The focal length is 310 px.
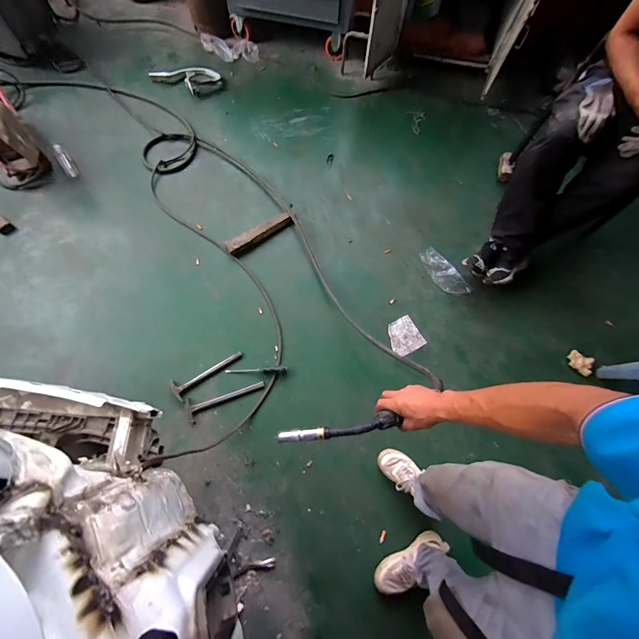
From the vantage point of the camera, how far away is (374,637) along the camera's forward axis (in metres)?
1.054

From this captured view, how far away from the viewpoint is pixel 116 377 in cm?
122.7

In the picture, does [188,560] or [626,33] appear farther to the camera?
[626,33]

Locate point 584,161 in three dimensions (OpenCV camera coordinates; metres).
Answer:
(1.114, -0.663, 1.288)

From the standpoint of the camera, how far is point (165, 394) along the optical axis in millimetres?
1263

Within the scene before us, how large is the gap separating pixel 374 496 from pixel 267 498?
410mm

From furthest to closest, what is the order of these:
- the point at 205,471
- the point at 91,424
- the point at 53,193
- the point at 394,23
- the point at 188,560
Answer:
the point at 394,23
the point at 53,193
the point at 205,471
the point at 91,424
the point at 188,560

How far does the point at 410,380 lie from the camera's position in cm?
123.8

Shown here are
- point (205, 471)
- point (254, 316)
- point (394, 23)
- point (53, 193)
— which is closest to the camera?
point (205, 471)

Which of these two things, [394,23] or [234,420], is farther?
[394,23]

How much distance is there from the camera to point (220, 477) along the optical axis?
1.202 metres

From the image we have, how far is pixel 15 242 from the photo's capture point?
1.529m

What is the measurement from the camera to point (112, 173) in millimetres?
1671

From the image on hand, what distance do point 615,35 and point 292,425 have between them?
2094 mm

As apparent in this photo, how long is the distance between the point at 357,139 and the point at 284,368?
1625 mm

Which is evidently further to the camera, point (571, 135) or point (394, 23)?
point (394, 23)

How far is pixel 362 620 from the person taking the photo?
107.3cm

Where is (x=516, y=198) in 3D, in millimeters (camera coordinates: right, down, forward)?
(895, -549, 1394)

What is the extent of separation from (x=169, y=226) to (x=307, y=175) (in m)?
0.778

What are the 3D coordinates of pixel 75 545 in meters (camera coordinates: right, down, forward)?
(-0.331, 0.307, 0.417)

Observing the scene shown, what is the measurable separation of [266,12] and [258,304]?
6.646 ft

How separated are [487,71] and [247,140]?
1734 mm

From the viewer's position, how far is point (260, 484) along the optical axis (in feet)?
3.919
